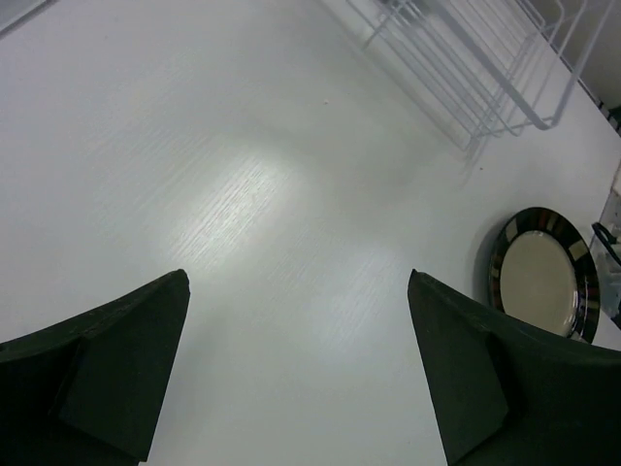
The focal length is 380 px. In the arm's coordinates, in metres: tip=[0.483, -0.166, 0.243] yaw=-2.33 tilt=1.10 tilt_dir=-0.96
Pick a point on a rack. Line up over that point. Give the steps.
Rack: at (483, 57)
Where the gripper would land: (220, 297)
Error right in the picture: about 0.257 m
Error up in the picture: about 0.252 m
Picture right, in the arm's axes = (cos(yaw), sin(yaw)) = (cos(-2.33), sin(-2.33)) = (-0.688, -0.725)
Picture up, in the arm's axes = (-sin(yaw), cos(yaw)) = (0.725, -0.688)
Move = error right * picture right + error up * picture up = 0.257 * (-0.688, -0.725) + 0.252 * (0.725, -0.688) = (0.006, -0.360) m
Target = tip + move = (0.483, -0.166) + (0.006, -0.360) = (0.489, -0.526) m
Distance to move = sqrt(0.006^2 + (-0.360)^2) = 0.360 m
Lined up already (within 0.02 m)? 0.360 >= 0.02, so no
